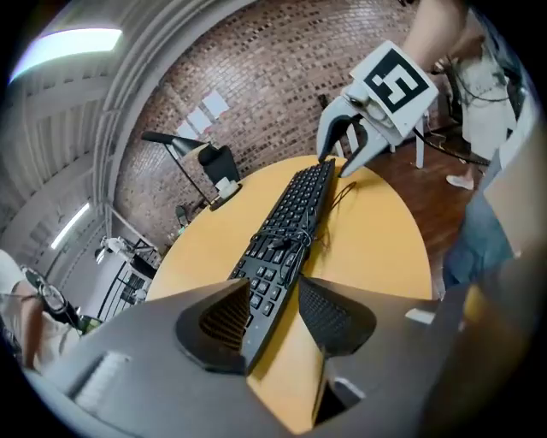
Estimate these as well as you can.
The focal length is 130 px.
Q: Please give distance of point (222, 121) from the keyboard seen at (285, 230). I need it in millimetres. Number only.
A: 1755
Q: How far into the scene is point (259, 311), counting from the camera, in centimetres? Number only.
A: 14.8
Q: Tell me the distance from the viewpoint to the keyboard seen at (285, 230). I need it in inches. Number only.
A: 9.0
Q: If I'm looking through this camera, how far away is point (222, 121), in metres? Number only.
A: 1.327
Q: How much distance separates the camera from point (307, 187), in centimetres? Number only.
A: 28.7
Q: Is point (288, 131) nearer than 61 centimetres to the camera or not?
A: No
